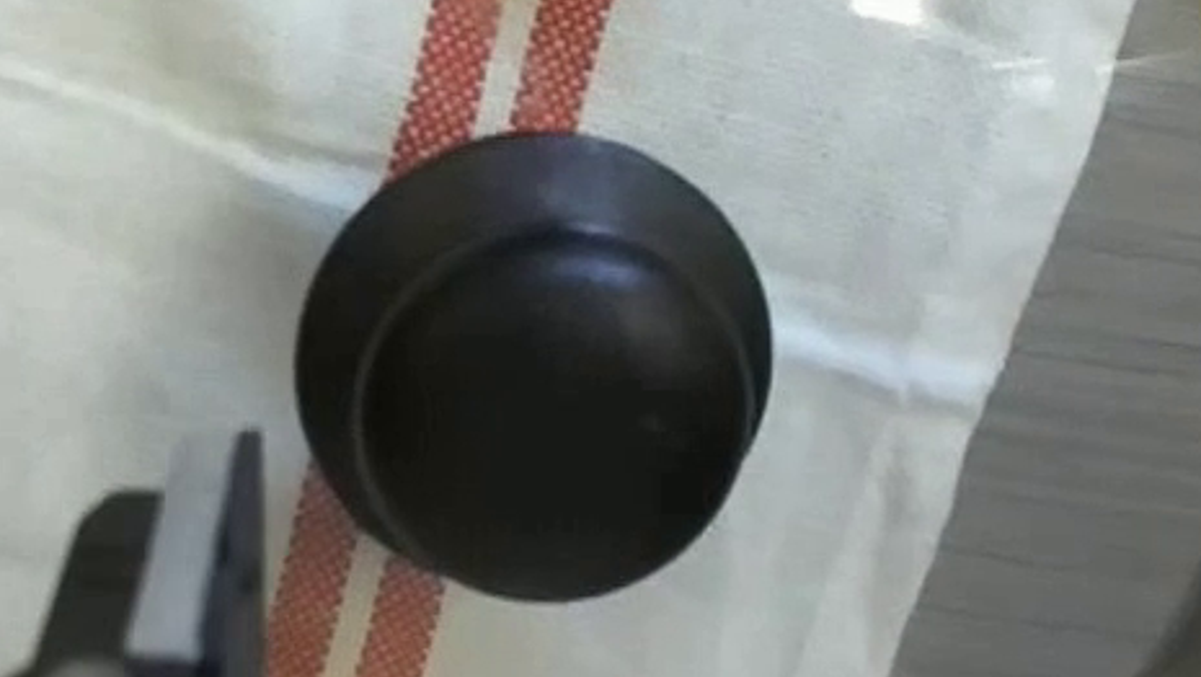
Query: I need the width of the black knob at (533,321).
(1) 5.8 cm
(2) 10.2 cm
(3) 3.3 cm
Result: 1
